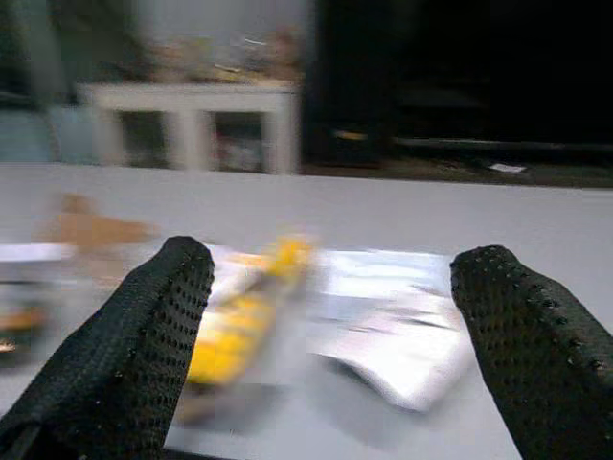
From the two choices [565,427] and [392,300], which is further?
[392,300]

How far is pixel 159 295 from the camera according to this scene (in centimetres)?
7.0

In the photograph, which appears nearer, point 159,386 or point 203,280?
point 159,386

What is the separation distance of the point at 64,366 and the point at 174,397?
2.5cm

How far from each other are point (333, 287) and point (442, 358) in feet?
0.52

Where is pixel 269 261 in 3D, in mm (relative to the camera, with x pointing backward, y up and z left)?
(-390, -37, 36)

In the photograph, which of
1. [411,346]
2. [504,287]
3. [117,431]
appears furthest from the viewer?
[411,346]

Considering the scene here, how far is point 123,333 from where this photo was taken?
0.06 m

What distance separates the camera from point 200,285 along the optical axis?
0.09 metres

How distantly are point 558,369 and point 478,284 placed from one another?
0.03m

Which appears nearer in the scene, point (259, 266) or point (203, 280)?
point (203, 280)

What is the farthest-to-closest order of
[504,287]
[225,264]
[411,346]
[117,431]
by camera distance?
[225,264] → [411,346] → [504,287] → [117,431]

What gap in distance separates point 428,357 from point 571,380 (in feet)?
0.75

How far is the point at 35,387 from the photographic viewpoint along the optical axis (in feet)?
0.18

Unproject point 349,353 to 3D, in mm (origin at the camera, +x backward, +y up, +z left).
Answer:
(-276, -92, -31)

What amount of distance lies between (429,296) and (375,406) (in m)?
0.10

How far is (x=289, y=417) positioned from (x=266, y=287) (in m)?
0.13

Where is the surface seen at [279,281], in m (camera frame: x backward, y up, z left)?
(-0.396, -0.058, 0.027)

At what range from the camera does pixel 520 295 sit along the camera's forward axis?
7.4 centimetres

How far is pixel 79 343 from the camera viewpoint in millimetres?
60

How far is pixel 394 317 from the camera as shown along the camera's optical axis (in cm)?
31.0

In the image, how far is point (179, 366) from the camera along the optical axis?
7.9 centimetres

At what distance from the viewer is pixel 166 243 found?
0.09 m
